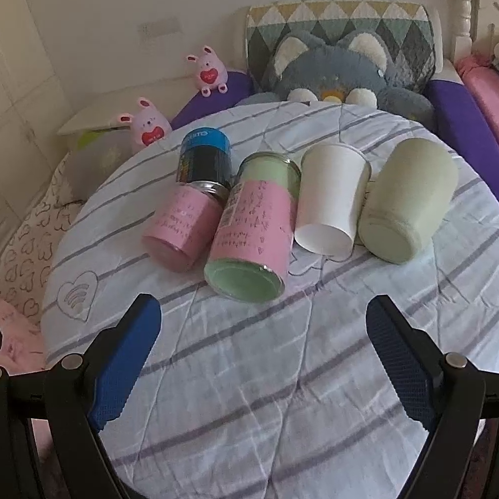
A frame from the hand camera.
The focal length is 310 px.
With only rightward moves allowed in the camera's view, which of the white paper cup @ (336,172) or the pink cup @ (181,231) should be moved to close the gap between them?
(A) the white paper cup
(B) the pink cup
Answer: (B) the pink cup
Which edge should a side-to-side scan start from, right or left, if the white paper cup @ (336,172) is meant to come after the pink cup @ (181,231)?
(A) right
(B) left
Answer: (B) left
